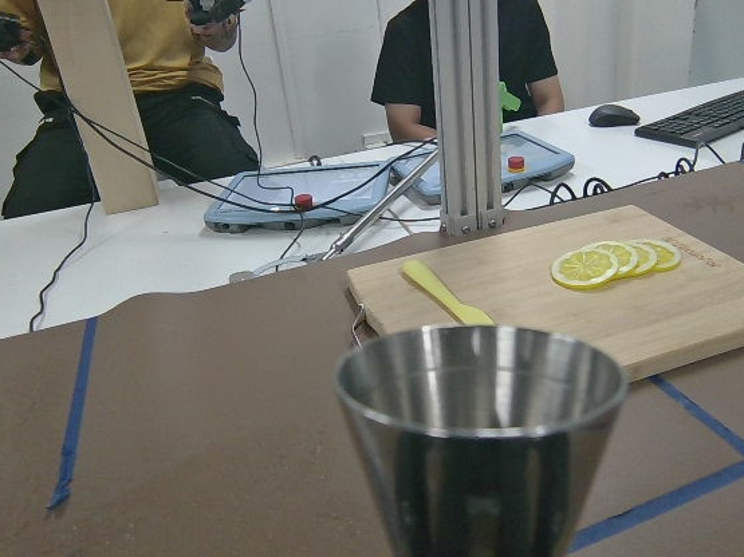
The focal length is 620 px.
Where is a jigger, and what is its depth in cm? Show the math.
Location: (492, 442)
Opposite edges: (355, 441), (605, 441)
Span in the image = 605 − 355 = 250 px
Physical span ≈ 6.8 cm
Depth = focal length × physical span ÷ span in the image = 620 × 6.8 ÷ 250 = 16.9 cm
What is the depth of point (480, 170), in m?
0.66
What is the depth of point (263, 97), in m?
2.42
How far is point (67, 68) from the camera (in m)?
1.04
